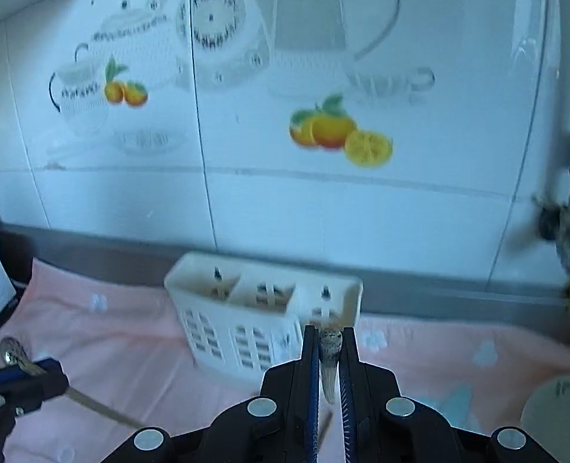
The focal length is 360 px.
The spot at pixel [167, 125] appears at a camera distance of 14.7 inches.
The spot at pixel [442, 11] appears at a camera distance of 9.7 inches.
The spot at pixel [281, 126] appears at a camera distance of 13.5 inches.
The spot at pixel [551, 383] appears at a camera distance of 12.7 inches.
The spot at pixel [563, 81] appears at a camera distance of 9.4 inches.
